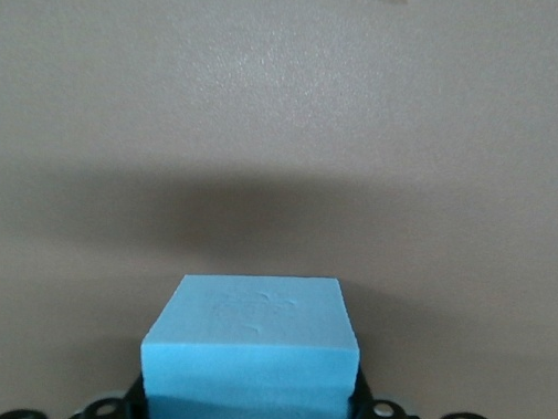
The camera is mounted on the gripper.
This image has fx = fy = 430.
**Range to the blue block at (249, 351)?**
about 4.6 in

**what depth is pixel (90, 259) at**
about 6.6 in

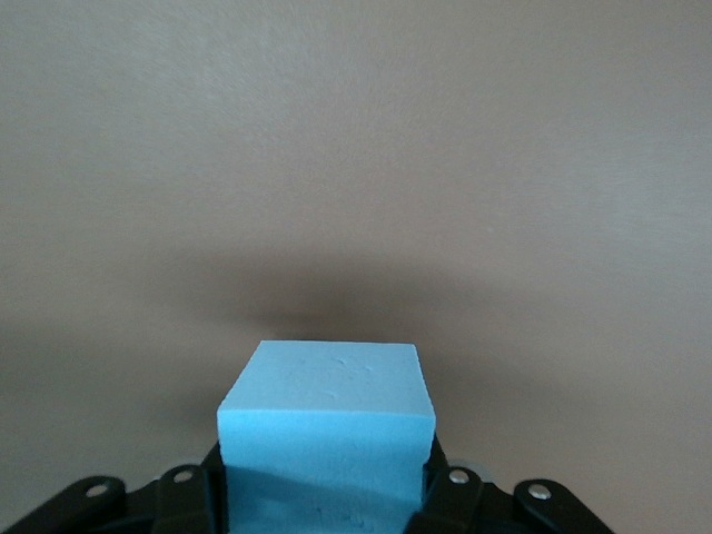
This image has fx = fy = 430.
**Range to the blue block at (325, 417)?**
about 4.5 in

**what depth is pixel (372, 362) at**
about 5.7 in

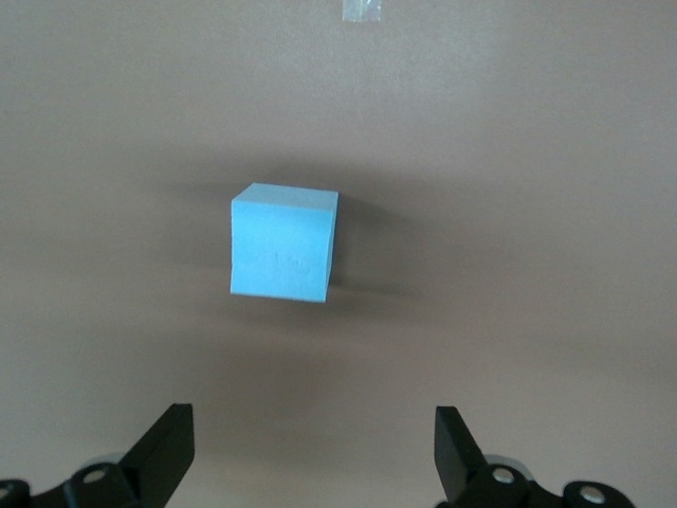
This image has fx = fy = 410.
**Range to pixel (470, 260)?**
about 11.8 in

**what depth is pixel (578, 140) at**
about 10.5 in

